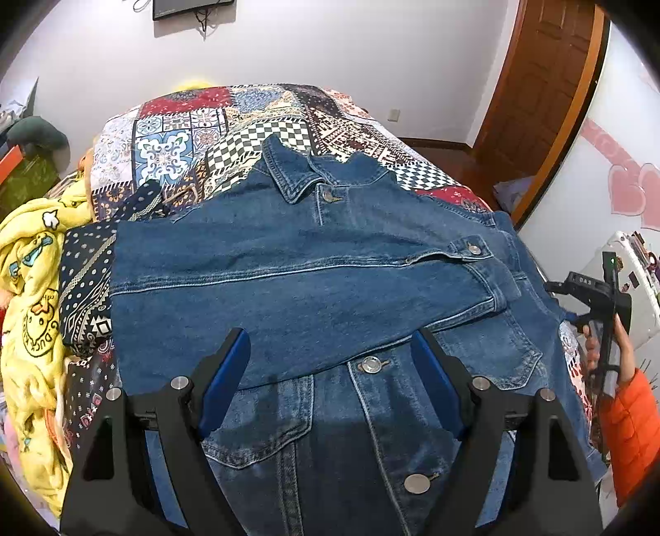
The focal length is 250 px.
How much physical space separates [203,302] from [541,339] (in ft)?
1.119

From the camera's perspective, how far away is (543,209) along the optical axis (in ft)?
2.896

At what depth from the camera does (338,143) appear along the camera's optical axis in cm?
47.5

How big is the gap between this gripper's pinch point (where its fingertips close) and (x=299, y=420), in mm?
75

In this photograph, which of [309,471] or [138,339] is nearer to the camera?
[309,471]

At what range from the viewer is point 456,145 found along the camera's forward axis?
1.854 metres

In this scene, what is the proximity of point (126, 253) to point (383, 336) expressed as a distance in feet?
0.888

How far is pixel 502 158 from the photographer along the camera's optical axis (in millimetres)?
1521

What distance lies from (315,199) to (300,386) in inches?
8.03

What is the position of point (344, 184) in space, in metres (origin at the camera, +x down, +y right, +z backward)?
(-0.104, 0.018, -0.313)

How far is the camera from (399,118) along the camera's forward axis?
151.2 centimetres

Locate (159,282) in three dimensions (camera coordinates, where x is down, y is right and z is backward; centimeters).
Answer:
(1.6, -16.2, -20.1)

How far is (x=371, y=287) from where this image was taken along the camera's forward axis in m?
0.232

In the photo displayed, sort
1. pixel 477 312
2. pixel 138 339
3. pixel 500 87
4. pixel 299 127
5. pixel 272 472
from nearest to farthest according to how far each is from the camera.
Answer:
pixel 272 472, pixel 138 339, pixel 477 312, pixel 299 127, pixel 500 87

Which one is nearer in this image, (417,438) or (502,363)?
(417,438)

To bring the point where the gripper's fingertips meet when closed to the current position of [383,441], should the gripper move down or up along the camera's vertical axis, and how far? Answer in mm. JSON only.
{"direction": "down", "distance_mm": 78}

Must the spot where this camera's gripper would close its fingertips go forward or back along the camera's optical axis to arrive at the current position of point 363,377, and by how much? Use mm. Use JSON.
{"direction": "forward", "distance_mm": 44}

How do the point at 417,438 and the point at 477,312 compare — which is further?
the point at 477,312

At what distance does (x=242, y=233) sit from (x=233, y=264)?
0.040 meters

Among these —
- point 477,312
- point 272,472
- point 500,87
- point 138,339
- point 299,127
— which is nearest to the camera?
point 272,472

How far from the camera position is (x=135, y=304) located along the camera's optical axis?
18.5 cm

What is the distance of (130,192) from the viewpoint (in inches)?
13.95

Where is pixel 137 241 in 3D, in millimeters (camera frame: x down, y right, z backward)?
(-27, -209, -216)

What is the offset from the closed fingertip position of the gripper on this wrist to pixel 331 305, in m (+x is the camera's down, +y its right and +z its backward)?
(-0.001, 0.002, -0.085)

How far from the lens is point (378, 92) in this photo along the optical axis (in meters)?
1.305

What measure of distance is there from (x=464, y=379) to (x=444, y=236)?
25.7 centimetres

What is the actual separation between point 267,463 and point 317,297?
0.466ft
